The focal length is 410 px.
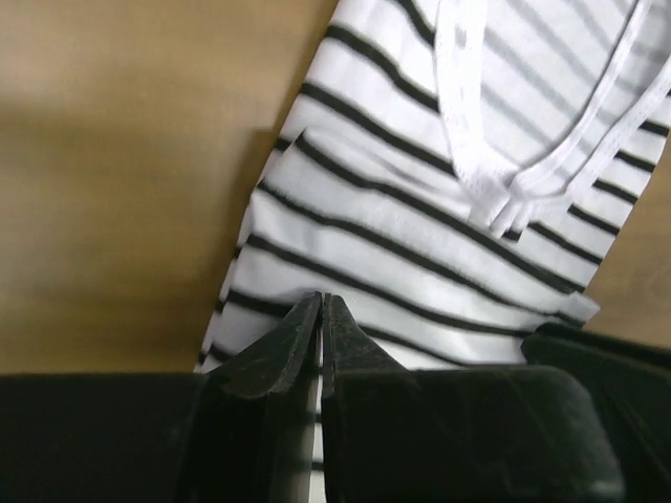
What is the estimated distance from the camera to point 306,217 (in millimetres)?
140

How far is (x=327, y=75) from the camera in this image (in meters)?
0.13

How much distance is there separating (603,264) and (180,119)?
0.25 m

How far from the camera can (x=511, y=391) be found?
0.108ft

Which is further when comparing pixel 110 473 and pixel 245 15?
pixel 245 15

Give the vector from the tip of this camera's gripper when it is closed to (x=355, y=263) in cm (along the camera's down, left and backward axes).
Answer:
(-1.4, -1.2, -0.4)

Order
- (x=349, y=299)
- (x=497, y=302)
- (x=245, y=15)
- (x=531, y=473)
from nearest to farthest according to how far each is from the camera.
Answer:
(x=531, y=473) → (x=245, y=15) → (x=349, y=299) → (x=497, y=302)

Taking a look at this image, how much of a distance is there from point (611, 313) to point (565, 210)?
117 mm

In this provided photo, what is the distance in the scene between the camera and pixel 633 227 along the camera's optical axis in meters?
0.26

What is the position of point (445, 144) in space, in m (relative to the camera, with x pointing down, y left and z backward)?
(-0.044, -0.041, -0.159)

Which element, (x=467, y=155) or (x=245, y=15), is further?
(x=467, y=155)

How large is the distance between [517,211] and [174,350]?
6.04 inches

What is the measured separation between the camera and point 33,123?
10.3 centimetres

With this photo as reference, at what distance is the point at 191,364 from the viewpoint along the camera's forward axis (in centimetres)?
14.1

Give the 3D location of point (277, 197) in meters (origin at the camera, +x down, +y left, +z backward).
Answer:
(-0.020, 0.020, -0.134)

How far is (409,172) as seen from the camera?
15.6cm

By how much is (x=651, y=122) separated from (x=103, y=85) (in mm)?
249

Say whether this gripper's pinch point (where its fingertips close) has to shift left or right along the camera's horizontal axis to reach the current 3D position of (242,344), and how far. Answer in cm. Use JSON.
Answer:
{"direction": "left", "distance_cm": 2.7}

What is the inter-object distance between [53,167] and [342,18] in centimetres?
9.6

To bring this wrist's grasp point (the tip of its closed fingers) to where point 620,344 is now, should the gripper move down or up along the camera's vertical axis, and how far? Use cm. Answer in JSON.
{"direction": "down", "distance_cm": 2.8}

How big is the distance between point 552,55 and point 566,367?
0.14 m

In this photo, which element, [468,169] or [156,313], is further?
[468,169]

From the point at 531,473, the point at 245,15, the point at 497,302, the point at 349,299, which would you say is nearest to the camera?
the point at 531,473

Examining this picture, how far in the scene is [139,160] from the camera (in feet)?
0.38

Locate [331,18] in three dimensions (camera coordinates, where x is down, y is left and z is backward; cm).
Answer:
(-7.7, 0.2, -13.2)

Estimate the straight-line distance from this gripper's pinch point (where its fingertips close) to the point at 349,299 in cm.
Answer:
1.3

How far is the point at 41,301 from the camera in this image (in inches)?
4.51
